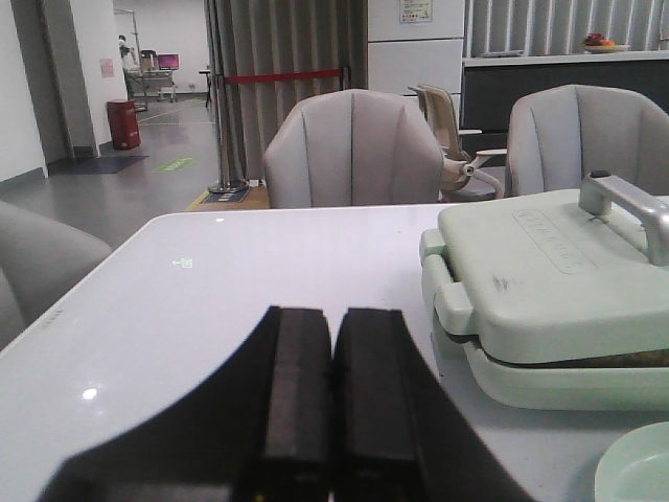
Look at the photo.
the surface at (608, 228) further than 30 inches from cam Nope.
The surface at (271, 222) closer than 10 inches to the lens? Nope.
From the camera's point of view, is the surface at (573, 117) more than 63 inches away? Nope.
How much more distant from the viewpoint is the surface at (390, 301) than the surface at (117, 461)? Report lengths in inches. From the camera, the surface at (390, 301) is more distant than the surface at (117, 461) by 20.6 inches.
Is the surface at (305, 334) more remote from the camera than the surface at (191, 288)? Nope.
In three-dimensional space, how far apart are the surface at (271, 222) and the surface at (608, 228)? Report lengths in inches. The segment joining the surface at (271, 222) and the surface at (608, 228) has a length of 21.7 inches.
